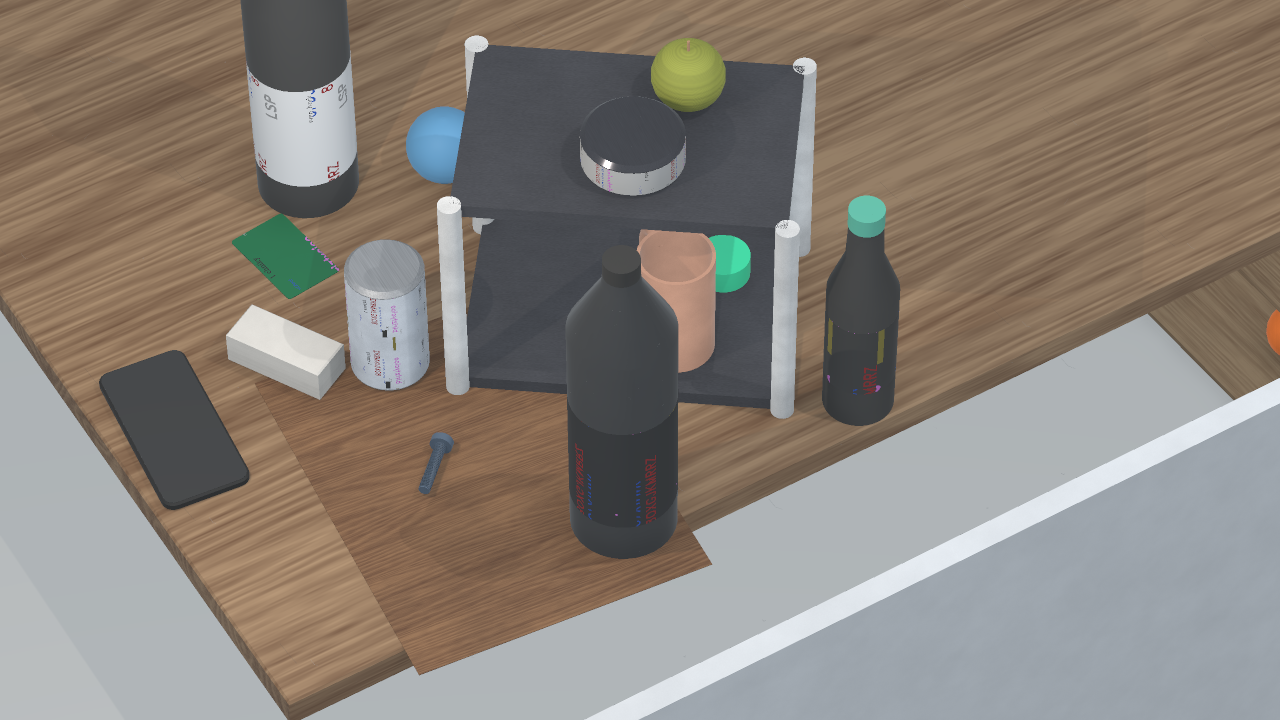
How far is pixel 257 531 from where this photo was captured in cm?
383.4

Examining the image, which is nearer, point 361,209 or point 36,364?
point 361,209

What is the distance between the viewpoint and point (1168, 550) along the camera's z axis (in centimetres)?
355.0

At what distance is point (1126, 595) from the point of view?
3561 mm

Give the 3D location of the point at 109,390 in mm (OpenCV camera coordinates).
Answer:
(-441, 25, 3923)

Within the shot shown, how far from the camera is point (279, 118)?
397.3 cm

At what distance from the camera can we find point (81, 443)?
4941mm

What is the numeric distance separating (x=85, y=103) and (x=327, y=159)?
0.879 ft

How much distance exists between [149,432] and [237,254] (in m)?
0.215

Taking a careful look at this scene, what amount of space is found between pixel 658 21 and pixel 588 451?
0.622 meters

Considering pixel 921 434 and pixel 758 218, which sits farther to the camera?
pixel 921 434

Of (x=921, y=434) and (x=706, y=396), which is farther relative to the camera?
(x=921, y=434)

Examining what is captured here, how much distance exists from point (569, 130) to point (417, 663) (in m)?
0.450

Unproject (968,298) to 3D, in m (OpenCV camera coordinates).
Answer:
(0.279, -0.052, 3.998)

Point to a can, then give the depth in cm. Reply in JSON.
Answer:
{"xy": [632, 146], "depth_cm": 376.1}

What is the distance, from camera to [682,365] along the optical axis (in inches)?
154.37

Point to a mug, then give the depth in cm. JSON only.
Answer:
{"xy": [684, 287], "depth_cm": 384.8}

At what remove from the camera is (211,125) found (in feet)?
13.568

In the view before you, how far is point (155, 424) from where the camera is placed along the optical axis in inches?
153.48
